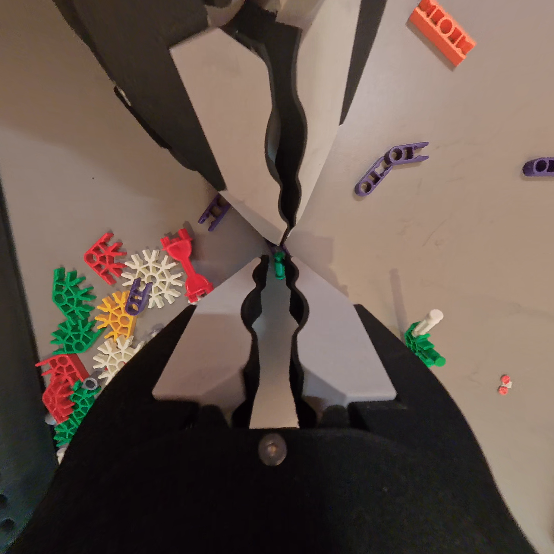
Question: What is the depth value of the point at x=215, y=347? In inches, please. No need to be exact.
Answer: 3 in

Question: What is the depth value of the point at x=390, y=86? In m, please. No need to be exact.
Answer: 0.14 m

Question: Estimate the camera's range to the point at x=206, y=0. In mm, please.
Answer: 57 mm

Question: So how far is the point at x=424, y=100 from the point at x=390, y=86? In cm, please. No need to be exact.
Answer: 2 cm

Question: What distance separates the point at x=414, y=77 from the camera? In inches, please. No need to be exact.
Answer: 6 in

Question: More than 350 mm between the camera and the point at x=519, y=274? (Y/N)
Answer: N

